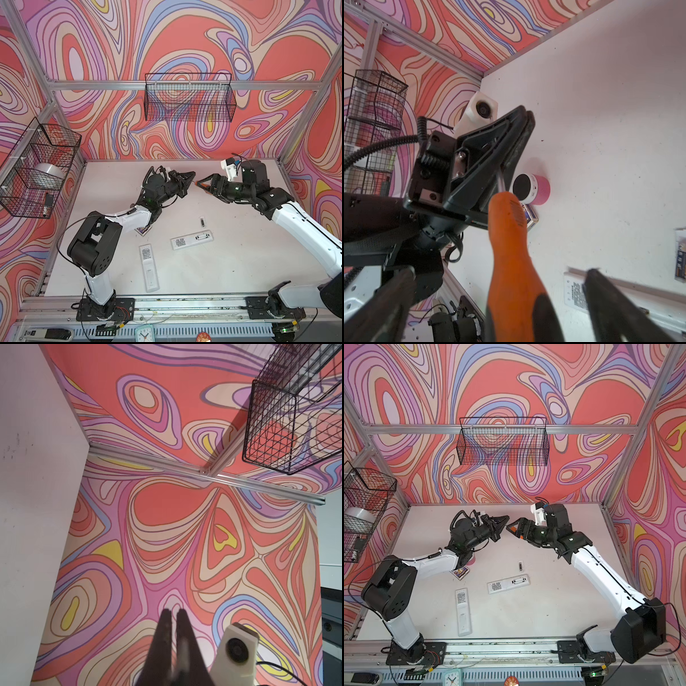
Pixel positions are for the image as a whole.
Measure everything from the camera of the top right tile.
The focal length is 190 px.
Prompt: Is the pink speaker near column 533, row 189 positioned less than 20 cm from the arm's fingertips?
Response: No

